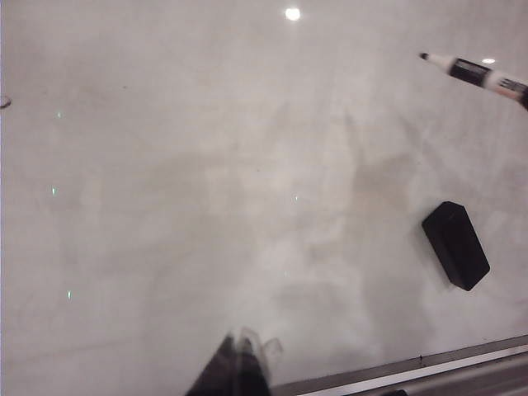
How should the TCP move, along its own three axes, to reach the marker? Answer in a sentence. The arm brings its fingertips to the marker by translating the gripper 16.3 cm to the right, 2.4 cm up and 22.5 cm forward.
